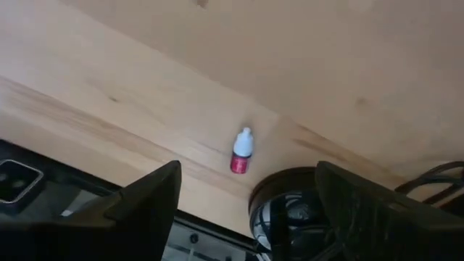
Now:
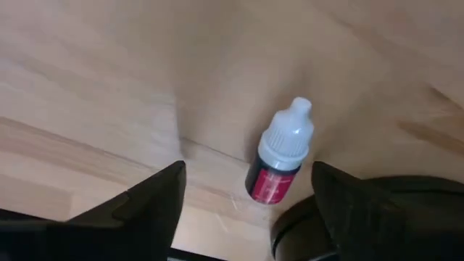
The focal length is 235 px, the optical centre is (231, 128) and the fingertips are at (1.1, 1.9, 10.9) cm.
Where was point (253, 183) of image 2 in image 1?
[231, 164]
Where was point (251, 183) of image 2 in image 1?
[230, 163]
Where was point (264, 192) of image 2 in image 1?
[236, 167]
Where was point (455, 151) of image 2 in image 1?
[324, 153]
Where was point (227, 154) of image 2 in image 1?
[219, 151]
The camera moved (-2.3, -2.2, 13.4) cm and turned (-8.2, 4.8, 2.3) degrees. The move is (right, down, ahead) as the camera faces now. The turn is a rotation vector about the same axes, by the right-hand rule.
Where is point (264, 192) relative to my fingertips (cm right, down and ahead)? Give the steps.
Same point in image 1: (236, 167)
Lens distortion: small
With the camera's turn undone = (236, 167) rotated by (8.2, -4.8, -2.3) degrees = (217, 133)
Shift in y = 133 - 192 = -59 px
Pixels from centre = 133 - 128 = 5 px
Depth = (focal length * move down - pixels from centre * move ahead) / shift = (235 * (-2.2) - 5 * 13.4) / (-59) = (-517 - 67) / (-59) = -584 / (-59) = 9.9 cm
Right of the camera = (x - centre x) * depth / focal length = (264 - 231) * 9.9 / 235 = 1.4 cm
Down from the camera = (y - centre y) * depth / focal length = (192 - 128) * 9.9 / 235 = 2.7 cm
Offset = (right, down, depth) - fingertips = (1.4, 2.7, 9.9) - (1.1, 1.9, 10.9) = (0.3, 0.8, -1.0) cm
Between the fingers? yes
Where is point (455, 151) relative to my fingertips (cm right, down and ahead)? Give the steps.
Same point in image 1: (324, 153)
Lens distortion: small
With the camera's turn undone = (324, 153) rotated by (8.2, -4.8, -2.3) degrees = (302, 116)
Shift in x = 302 - 455 = -153 px
Pixels from centre = 302 - 231 = 71 px
Depth = (focal length * move right - pixels from centre * move ahead) / shift = (235 * (-2.3) - 71 * 13.4) / (-153) = (-540.5 - 951.4) / (-153) = -1491.9 / (-153) = 9.8 cm
Right of the camera = (x - centre x) * depth / focal length = (455 - 231) * 9.8 / 235 = 9.3 cm
Down from the camera = (y - centre y) * depth / focal length = (151 - 128) * 9.8 / 235 = 1.0 cm
Offset = (right, down, depth) - fingertips = (9.3, 1.0, 9.8) - (1.1, 1.9, 10.9) = (8.2, -0.9, -1.1) cm
Between the fingers? no
